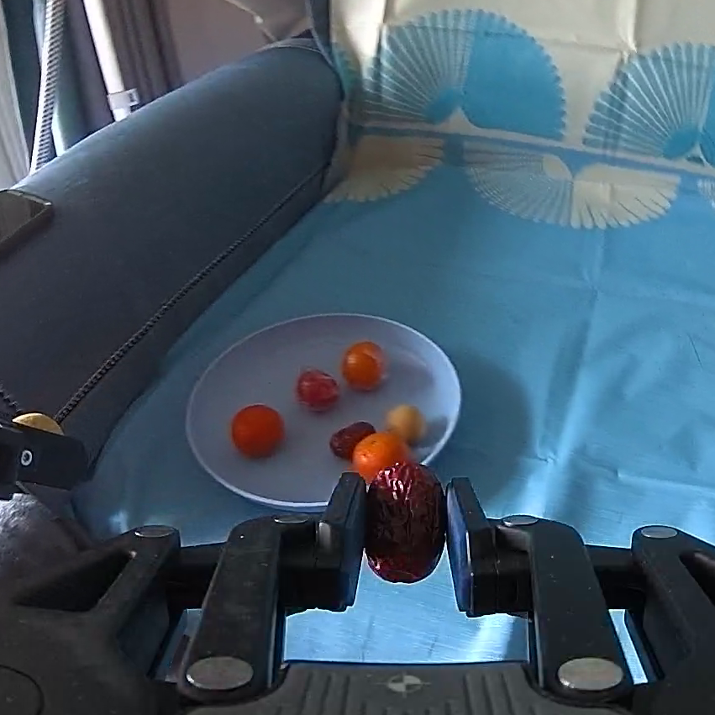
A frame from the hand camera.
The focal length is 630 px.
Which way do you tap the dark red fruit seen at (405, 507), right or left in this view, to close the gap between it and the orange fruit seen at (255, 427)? left
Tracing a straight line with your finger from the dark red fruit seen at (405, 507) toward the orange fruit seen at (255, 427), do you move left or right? left
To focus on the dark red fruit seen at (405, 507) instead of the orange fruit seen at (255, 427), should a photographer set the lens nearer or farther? nearer
